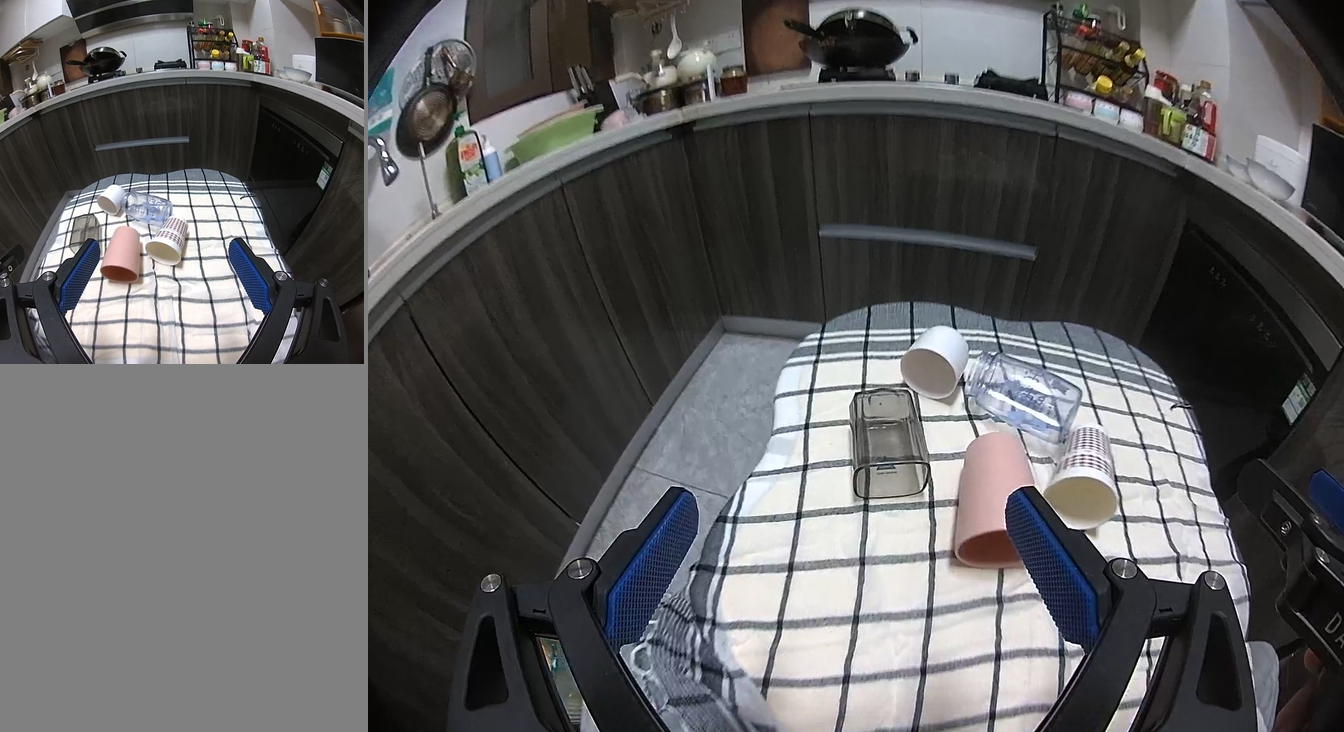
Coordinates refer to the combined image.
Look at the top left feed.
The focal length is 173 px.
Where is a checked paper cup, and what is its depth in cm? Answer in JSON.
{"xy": [169, 241], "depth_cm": 30.9}
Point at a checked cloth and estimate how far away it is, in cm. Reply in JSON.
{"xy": [204, 294], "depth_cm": 27.9}
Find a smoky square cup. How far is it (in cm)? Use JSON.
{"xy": [85, 227], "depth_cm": 43.2}
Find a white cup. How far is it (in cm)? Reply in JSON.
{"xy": [111, 199], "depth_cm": 42.9}
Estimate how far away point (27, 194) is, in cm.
82.0
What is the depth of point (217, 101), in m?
0.80
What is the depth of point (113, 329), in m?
0.23
